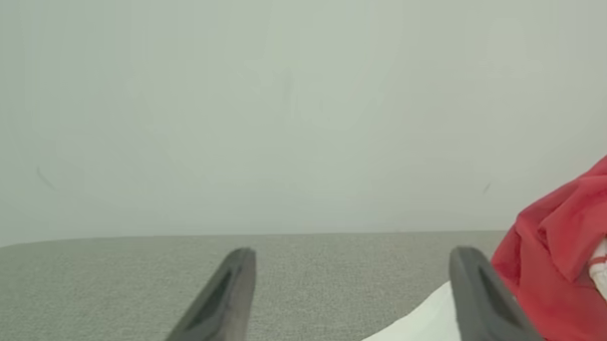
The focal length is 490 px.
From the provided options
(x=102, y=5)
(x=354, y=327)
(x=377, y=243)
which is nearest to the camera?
(x=354, y=327)

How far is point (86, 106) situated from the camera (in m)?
0.643

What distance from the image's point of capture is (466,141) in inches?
25.11

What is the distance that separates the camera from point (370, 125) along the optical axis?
637 mm

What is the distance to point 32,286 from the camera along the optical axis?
42.2cm

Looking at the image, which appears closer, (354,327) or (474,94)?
(354,327)

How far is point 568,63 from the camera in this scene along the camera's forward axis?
611mm

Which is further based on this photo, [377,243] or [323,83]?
[323,83]

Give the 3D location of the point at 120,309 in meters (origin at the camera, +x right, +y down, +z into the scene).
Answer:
(-0.139, 0.106, 0.370)

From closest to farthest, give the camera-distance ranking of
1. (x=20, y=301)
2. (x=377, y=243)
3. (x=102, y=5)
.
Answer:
(x=20, y=301) → (x=377, y=243) → (x=102, y=5)

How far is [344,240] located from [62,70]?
410mm

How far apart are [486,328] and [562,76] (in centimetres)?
63.1

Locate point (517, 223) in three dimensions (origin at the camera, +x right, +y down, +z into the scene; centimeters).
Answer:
(14.8, 3.5, 32.4)

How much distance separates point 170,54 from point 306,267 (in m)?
0.340

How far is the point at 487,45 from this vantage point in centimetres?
60.9

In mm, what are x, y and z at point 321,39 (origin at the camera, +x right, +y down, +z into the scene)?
(24, -155, 615)

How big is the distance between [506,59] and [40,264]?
568mm

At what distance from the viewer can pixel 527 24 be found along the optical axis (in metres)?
0.603

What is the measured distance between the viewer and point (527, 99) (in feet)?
2.044

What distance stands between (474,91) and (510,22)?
0.089m

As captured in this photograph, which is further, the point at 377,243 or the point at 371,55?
the point at 371,55

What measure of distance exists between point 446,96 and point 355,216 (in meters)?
0.195

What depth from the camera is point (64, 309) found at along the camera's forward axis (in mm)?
378
